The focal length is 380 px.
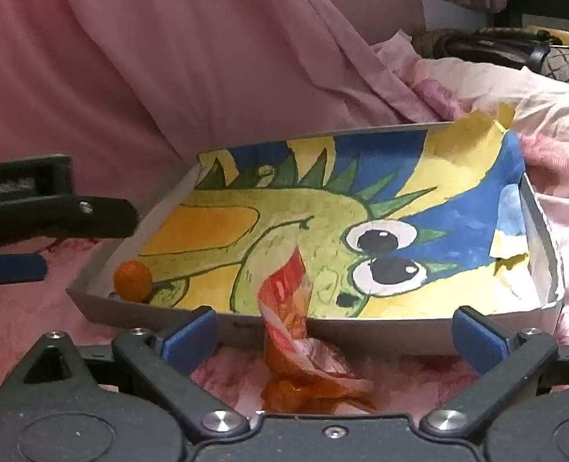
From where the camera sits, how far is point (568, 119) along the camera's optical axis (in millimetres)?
280

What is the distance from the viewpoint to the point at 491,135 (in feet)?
1.035

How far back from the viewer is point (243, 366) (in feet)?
0.758

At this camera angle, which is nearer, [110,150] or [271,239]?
[271,239]

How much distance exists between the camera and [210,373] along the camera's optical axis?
0.761ft

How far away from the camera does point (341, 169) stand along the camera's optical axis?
387 millimetres

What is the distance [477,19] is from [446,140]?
0.534 m

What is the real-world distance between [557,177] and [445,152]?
11.8 cm

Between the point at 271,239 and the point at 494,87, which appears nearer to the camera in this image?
the point at 271,239

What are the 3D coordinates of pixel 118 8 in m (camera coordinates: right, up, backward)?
(-0.219, 0.273, -0.395)

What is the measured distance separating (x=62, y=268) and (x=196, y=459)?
1.275 ft

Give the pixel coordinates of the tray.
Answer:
(90,274)

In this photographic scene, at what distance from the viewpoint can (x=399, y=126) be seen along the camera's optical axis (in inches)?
14.55

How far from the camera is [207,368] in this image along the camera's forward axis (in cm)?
23.6

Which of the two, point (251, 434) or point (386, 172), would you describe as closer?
point (251, 434)

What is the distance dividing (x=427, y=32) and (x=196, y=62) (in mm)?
427

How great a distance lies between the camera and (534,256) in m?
0.202

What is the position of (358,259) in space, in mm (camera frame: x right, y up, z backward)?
(53, -21, -275)
